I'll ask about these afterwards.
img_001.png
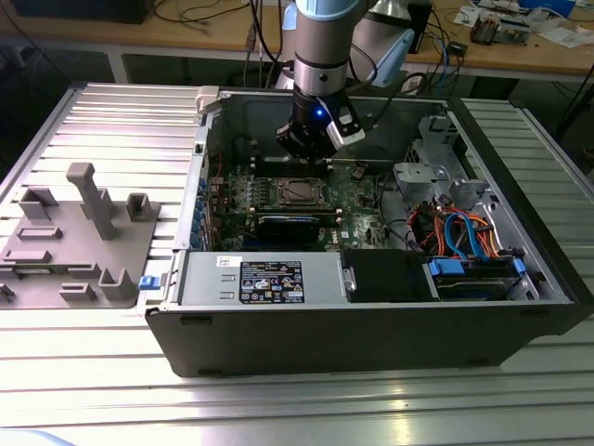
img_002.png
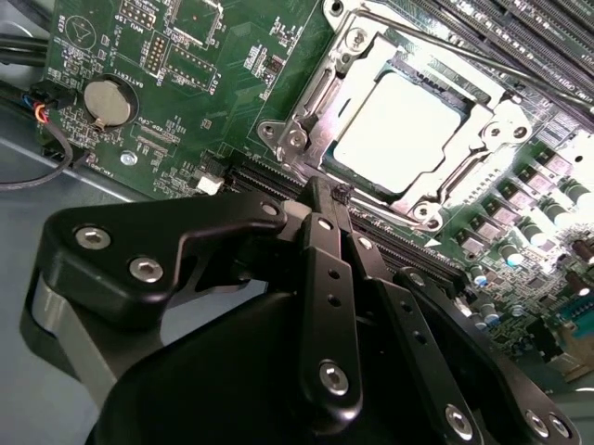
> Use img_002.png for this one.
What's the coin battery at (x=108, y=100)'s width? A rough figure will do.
The real-world width of the coin battery at (x=108, y=100) is close to 23 millimetres.
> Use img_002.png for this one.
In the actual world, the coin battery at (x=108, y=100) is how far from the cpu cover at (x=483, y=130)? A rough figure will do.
The distance from the coin battery at (x=108, y=100) to the cpu cover at (x=483, y=130) is 159 millimetres.
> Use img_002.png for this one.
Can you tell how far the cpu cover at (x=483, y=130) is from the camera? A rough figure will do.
The range from the camera to the cpu cover at (x=483, y=130) is 152 millimetres.
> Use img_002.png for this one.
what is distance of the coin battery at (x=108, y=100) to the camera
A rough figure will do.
The coin battery at (x=108, y=100) lies at roughly 156 millimetres from the camera.
